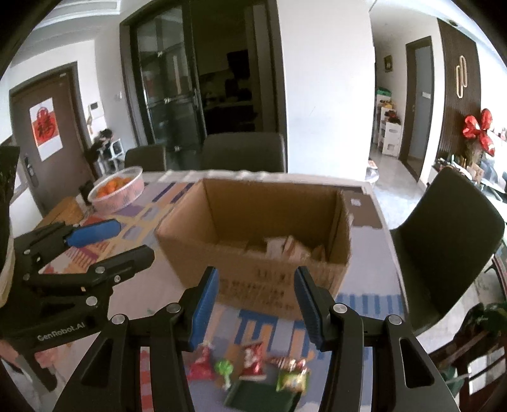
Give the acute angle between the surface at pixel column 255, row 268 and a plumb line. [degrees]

2 degrees

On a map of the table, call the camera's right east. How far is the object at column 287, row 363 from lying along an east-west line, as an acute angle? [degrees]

8 degrees

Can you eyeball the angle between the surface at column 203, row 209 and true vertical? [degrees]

1 degree

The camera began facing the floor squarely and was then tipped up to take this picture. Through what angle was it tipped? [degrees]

56 degrees

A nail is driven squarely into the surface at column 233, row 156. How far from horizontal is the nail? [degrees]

27 degrees

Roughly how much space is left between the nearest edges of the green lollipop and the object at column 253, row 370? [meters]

0.01 meters

